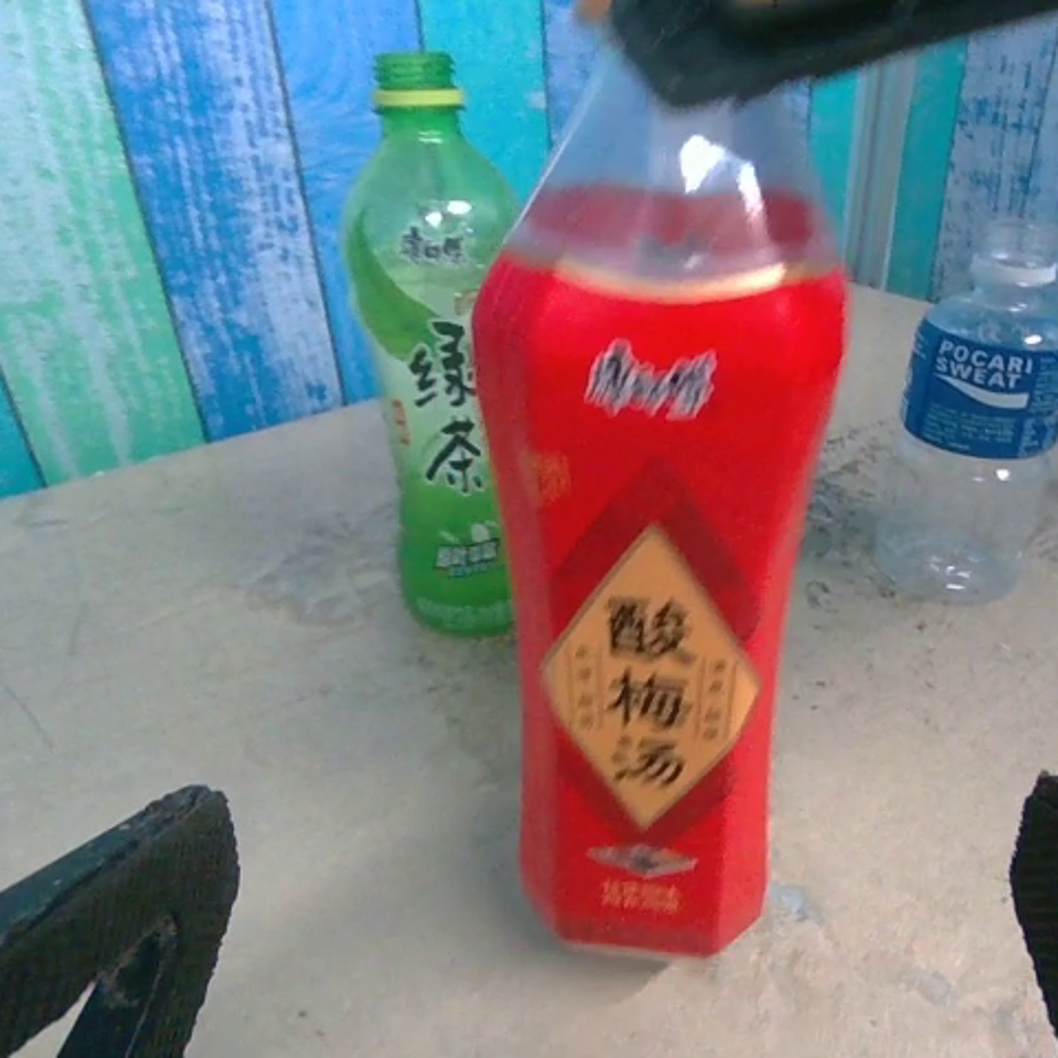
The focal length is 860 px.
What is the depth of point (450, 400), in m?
0.312
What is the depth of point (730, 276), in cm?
11.7
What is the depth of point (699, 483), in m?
0.130
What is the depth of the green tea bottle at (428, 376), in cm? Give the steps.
Real size ≈ 21.5 cm
Opposite edges: (426, 624), (432, 51)
Size in the image = √((432 - 426)² + (624 - 51)²) = 573 px
Depth = focal length · real size / size in the image = 860 · 21.5 / 573 = 32.3 cm
